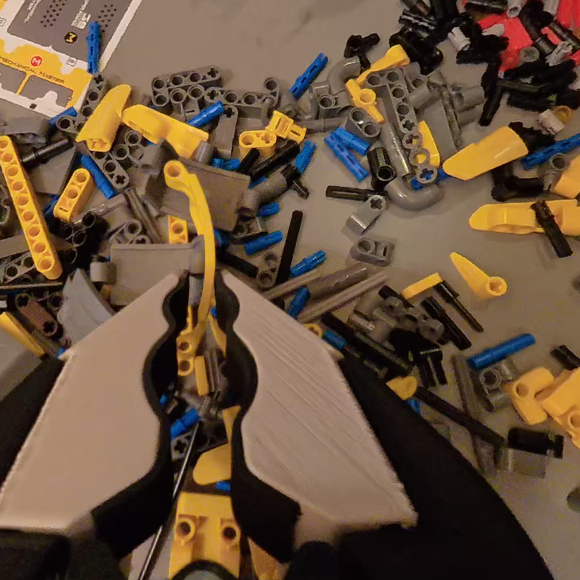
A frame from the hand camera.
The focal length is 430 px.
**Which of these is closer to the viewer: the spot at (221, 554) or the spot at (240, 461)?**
The spot at (240, 461) is the nearer one.

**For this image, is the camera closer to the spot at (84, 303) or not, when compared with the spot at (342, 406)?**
No

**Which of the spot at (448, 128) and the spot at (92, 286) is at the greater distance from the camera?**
Probably the spot at (448, 128).

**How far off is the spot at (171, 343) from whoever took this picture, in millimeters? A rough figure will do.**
The camera is 100 mm from the spot at (171, 343).

